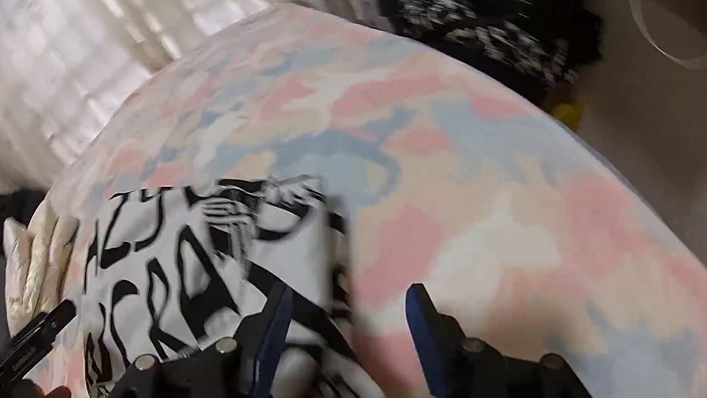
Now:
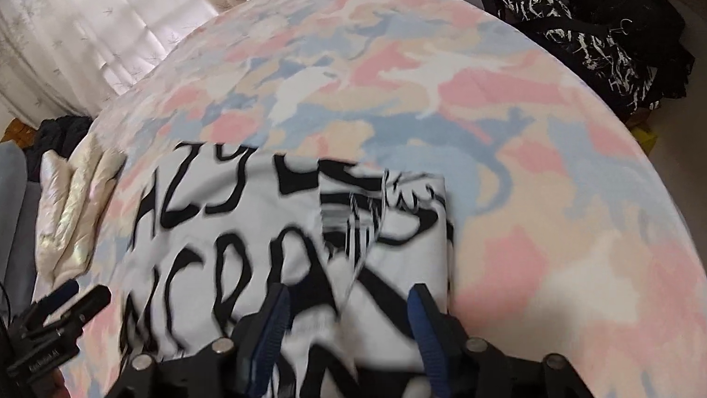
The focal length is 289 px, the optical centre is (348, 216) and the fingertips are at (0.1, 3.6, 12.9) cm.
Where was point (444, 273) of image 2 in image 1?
[322, 255]
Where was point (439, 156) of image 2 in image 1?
[330, 163]
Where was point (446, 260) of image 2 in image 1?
[327, 244]
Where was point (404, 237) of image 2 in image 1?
[283, 231]
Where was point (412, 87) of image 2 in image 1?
[308, 111]
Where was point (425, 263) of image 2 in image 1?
[306, 251]
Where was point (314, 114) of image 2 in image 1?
[230, 153]
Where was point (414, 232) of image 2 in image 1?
[293, 225]
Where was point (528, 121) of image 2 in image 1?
[411, 113]
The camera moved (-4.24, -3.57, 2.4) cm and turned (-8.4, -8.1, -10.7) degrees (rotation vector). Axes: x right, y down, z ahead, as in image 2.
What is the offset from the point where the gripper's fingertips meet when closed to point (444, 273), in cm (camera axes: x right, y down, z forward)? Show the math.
In image 1: (322, 255)
Lens distortion: too large to triangulate
Estimated depth ≈ 16.4 cm
Right of the camera ≈ 5.8 cm
Down from the camera ≈ 3.4 cm
From the fingertips = (right, down, depth) - fingertips = (5.8, 3.4, 16.4) - (0.1, 3.6, 12.9) = (5.7, -0.2, 3.5) cm
Would closing now pinch that exact spot? no
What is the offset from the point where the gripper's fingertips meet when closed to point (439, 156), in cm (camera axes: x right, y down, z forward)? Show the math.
In image 1: (330, 163)
Lens distortion: too large to triangulate
Estimated depth ≈ 22.9 cm
Right of the camera ≈ 7.7 cm
Down from the camera ≈ -5.1 cm
From the fingertips = (right, down, depth) - fingertips = (7.7, -5.1, 22.9) - (0.1, 3.6, 12.9) = (7.6, -8.7, 10.0) cm
Would closing now pinch that exact spot? no
